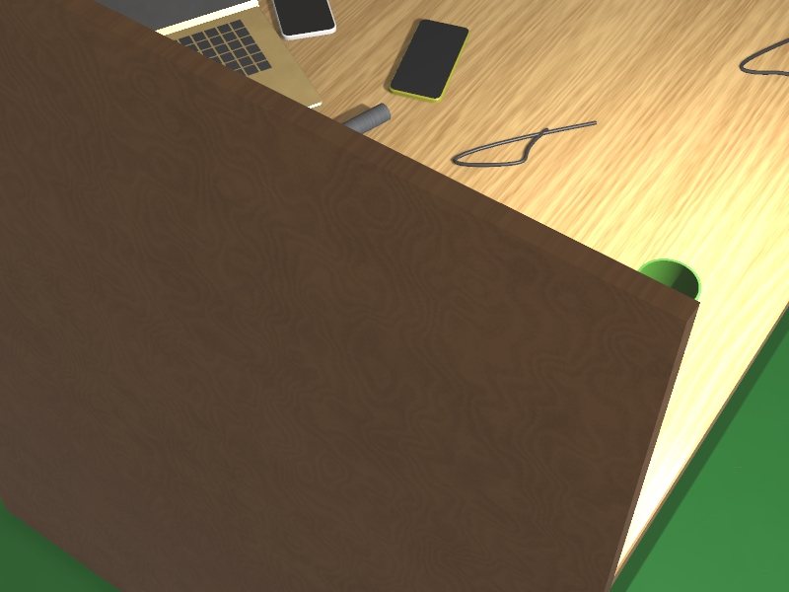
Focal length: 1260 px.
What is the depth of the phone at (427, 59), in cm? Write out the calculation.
Actual size ≈ 7.7 cm
Edge pixels: (405, 50), (454, 71)
Size in the image = √((454 - 405)² + (71 - 50)²) = 53 px
Depth = focal length × actual size / size in the image = 1260 × 7.7 / 53 = 183.1 cm
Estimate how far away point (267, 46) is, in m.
1.734
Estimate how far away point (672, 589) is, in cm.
224.1
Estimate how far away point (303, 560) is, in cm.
157.6
